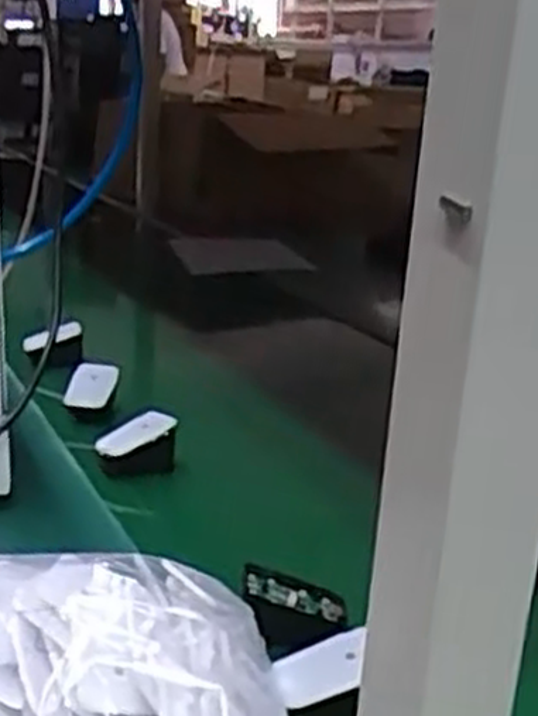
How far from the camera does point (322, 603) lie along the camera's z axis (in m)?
0.674

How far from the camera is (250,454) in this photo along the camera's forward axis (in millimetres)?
2237

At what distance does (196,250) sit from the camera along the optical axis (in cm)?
195.9

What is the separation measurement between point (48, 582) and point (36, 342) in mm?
694

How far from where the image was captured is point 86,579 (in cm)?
55.1

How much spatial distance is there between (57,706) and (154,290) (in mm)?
1771

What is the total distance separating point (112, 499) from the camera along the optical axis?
899 mm

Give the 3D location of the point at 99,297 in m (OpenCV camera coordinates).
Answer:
(-0.376, -0.134, 2.352)

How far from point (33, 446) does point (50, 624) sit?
448 mm

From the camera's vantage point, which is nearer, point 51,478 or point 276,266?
point 51,478

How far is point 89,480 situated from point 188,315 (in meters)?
1.271

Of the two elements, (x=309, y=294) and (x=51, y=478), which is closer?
(x=51, y=478)

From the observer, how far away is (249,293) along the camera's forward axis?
196.4 cm

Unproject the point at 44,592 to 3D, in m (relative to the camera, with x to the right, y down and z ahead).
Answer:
(-0.117, 0.123, 0.541)

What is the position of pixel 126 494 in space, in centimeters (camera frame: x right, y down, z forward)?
(-12.3, 11.8, 90.4)

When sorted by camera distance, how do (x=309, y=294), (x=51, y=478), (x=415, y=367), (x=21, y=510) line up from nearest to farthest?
(x=415, y=367), (x=21, y=510), (x=51, y=478), (x=309, y=294)

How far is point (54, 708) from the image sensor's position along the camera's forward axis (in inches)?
19.11

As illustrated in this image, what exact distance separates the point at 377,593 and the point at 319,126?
1.750 metres

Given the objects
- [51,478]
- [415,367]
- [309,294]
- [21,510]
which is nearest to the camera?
[415,367]

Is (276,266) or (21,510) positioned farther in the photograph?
(276,266)

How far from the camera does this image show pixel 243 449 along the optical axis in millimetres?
2243

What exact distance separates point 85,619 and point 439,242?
0.972ft

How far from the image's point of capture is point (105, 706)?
0.494 m
